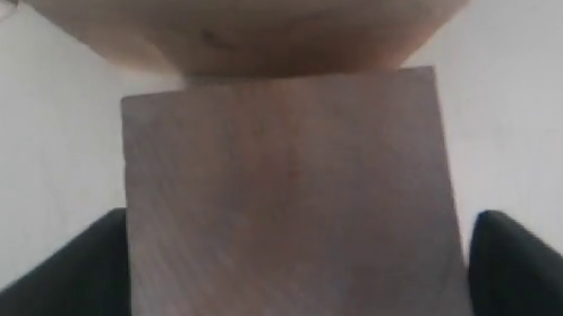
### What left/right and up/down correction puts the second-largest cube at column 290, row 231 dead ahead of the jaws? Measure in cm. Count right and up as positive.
(-0.2, +1.5)

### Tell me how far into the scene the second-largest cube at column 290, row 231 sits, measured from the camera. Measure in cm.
9.7

